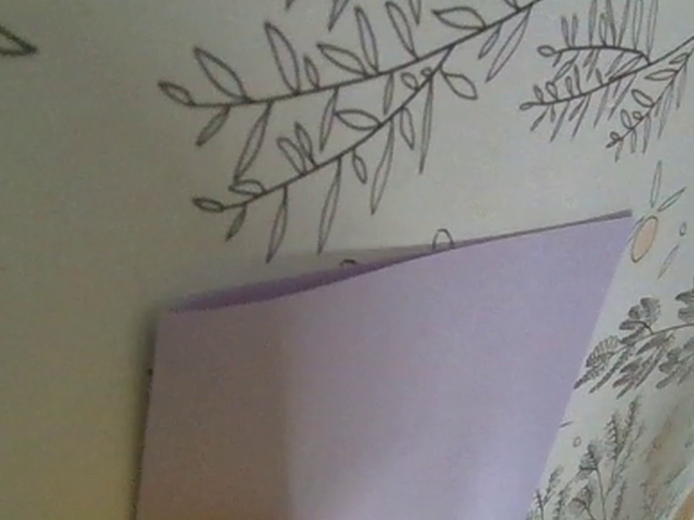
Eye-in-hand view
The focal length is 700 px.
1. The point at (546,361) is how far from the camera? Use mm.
127 mm
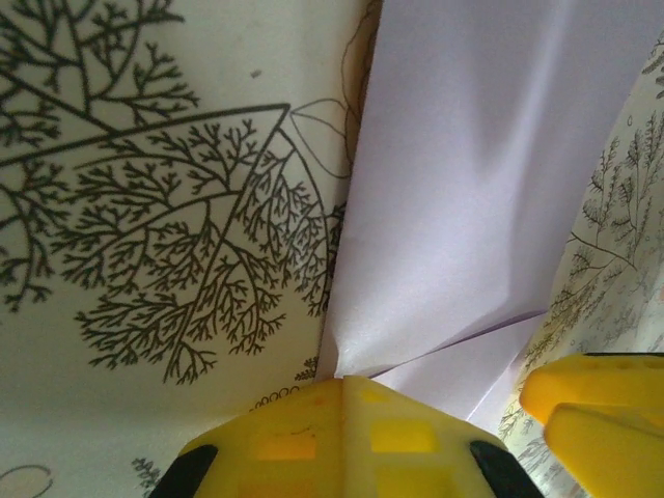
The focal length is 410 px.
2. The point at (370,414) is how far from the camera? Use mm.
73 mm
